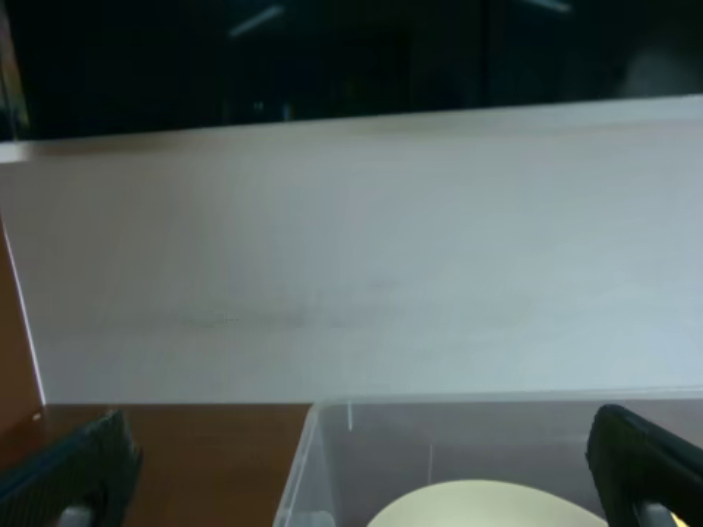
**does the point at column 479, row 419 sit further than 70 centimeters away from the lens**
No.

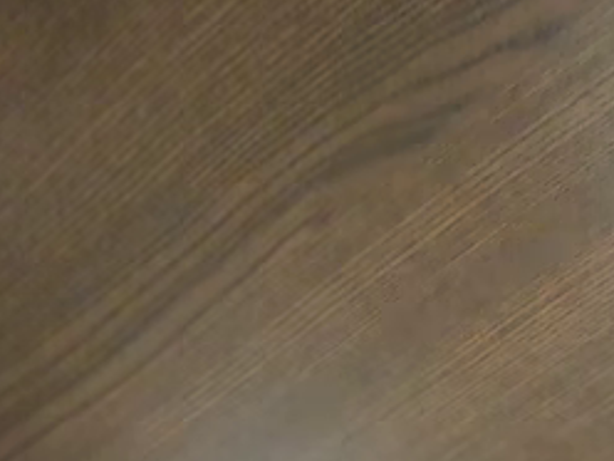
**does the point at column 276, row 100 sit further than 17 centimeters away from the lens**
Yes.

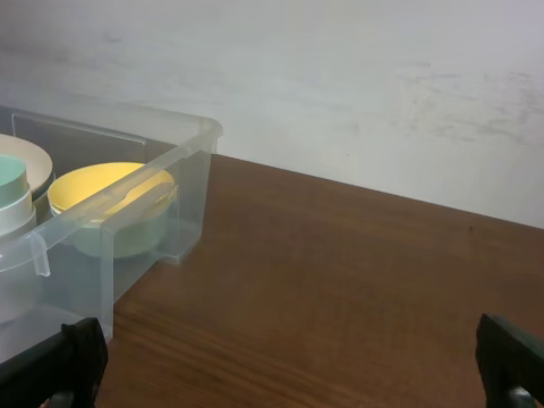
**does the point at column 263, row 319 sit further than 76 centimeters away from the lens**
No.

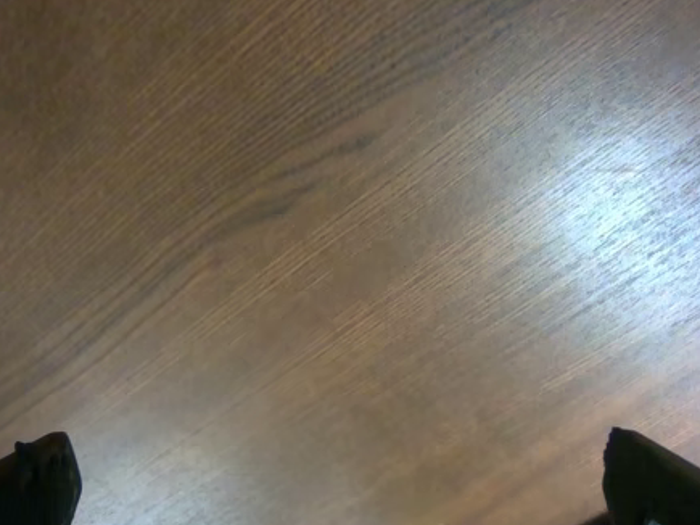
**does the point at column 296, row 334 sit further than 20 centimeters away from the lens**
Yes.

